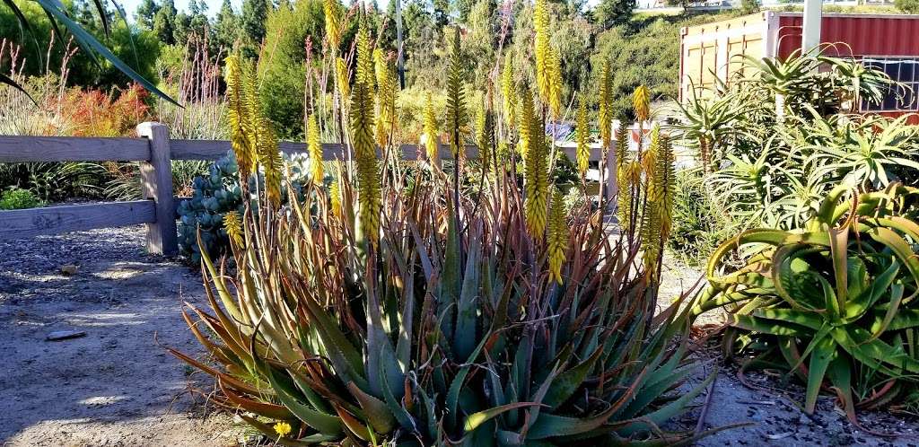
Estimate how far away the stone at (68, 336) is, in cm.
372.7
